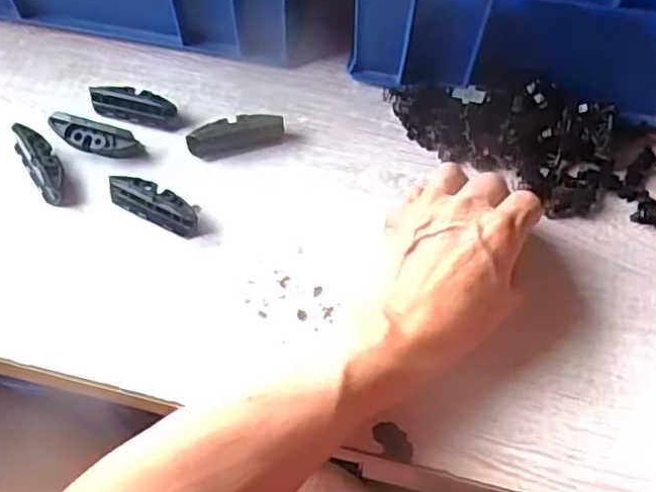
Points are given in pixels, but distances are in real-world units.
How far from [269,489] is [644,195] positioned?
324 millimetres

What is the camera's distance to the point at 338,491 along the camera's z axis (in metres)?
0.535

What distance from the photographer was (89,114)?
482 mm

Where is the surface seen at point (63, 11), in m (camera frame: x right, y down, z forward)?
(-0.217, -0.192, 0.508)

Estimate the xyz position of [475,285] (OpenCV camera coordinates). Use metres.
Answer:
(0.083, 0.022, 0.356)

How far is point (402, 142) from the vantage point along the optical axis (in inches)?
18.88

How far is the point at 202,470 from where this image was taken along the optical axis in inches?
11.37

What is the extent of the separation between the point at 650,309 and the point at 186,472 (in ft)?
1.020

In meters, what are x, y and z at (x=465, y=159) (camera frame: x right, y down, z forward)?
(0.100, -0.063, 0.466)

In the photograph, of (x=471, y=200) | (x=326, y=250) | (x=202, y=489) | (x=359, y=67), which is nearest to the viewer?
(x=202, y=489)

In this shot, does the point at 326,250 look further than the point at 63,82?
No

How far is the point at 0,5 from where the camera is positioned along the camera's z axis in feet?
1.682

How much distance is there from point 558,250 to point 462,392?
126mm

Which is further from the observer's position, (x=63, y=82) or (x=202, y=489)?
(x=63, y=82)

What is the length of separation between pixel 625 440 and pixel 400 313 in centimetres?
15.3

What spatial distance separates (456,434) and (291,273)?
0.147 m

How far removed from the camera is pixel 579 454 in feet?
1.204

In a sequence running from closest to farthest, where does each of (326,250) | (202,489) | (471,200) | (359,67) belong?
(202,489)
(471,200)
(326,250)
(359,67)

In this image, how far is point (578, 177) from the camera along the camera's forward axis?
0.455m

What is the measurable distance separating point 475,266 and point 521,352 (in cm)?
8.0

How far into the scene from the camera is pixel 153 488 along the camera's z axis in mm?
277

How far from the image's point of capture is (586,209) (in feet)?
1.479

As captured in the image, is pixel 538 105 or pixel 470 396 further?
pixel 538 105
